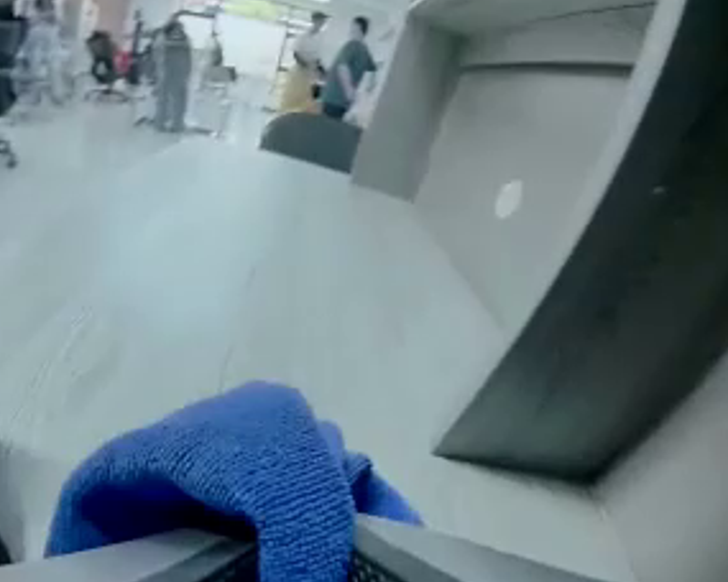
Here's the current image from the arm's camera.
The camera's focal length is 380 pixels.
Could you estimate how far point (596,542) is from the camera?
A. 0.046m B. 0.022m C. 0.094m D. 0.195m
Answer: D
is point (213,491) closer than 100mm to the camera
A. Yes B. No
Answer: A
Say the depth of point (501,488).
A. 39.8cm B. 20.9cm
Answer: B
